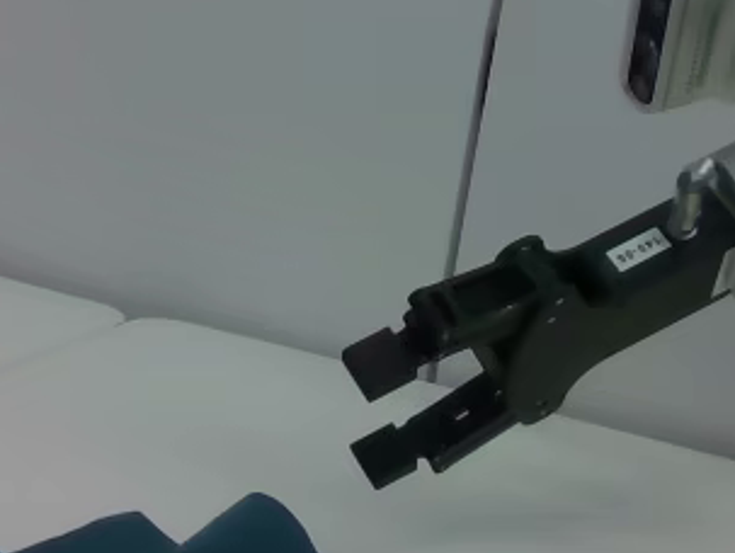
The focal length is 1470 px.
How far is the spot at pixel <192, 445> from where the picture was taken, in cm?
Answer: ~69.9 cm
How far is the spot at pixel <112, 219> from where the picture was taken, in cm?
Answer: ~92.7 cm
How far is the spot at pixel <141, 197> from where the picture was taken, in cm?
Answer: ~91.8 cm
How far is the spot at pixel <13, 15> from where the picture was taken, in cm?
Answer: ~92.1 cm
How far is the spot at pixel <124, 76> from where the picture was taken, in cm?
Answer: ~90.6 cm
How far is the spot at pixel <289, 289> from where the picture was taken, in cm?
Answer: ~89.9 cm
